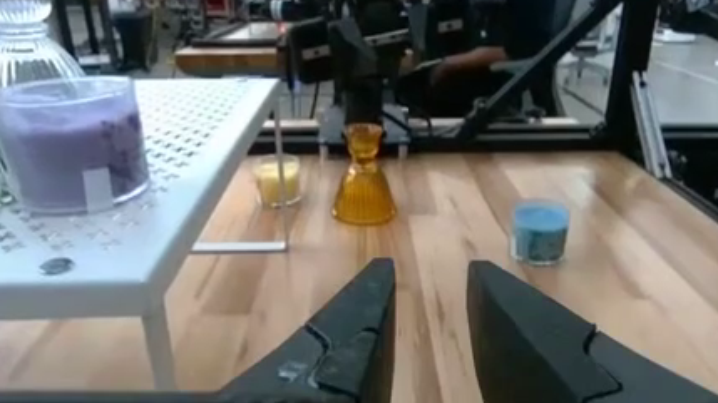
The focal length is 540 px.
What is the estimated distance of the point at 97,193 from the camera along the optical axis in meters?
0.21

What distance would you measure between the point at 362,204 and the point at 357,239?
0.05m

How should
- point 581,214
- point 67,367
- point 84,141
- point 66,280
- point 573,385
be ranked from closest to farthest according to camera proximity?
point 573,385, point 66,280, point 84,141, point 67,367, point 581,214

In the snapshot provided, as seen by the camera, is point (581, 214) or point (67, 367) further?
point (581, 214)

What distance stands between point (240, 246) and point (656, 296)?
0.36 meters

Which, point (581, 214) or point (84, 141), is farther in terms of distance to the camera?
point (581, 214)

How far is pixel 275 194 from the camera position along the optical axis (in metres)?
0.60

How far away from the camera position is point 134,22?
3297 mm

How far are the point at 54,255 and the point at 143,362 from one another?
213mm

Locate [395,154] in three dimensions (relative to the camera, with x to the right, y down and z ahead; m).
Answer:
(0.052, -0.066, 0.762)

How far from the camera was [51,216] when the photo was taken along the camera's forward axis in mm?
208

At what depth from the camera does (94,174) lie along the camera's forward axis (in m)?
0.21

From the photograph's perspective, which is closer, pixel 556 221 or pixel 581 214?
pixel 556 221

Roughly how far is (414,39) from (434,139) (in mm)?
228

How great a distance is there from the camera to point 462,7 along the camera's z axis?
1.860 feet

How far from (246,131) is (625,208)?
0.46m

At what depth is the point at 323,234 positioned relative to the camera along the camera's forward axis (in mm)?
537

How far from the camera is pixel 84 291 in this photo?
0.544 ft

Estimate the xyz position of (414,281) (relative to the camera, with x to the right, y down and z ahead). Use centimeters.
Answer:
(4.7, 6.8, 45.5)

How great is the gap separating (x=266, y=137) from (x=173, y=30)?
305.2cm

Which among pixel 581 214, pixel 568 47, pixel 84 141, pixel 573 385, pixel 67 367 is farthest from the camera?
pixel 568 47

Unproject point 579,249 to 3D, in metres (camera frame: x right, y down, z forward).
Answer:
(0.208, 0.046, 0.500)

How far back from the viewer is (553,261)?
1.573 ft
